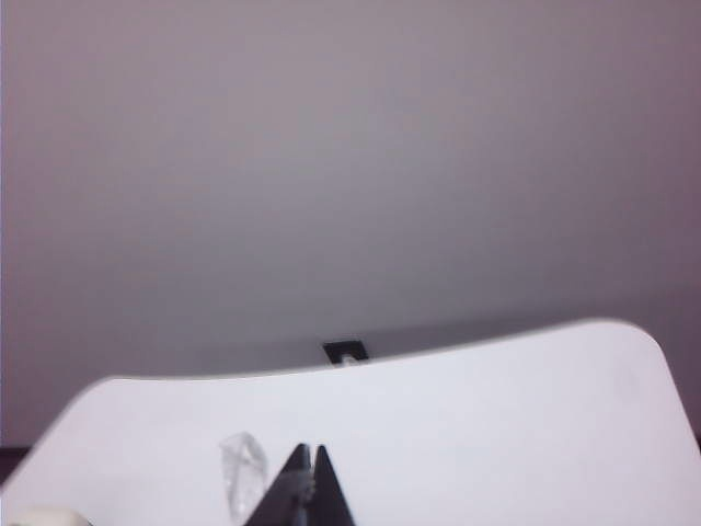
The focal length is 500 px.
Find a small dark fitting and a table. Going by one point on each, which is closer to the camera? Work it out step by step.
Small dark fitting: pixel (346, 352), depth: about 102.6 cm
Table: pixel (493, 416), depth: about 45.1 cm
Compare the depths: 45.1 < 102.6
Closer to the camera: table
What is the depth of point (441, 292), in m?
0.878
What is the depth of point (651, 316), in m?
0.824
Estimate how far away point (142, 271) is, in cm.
97.9
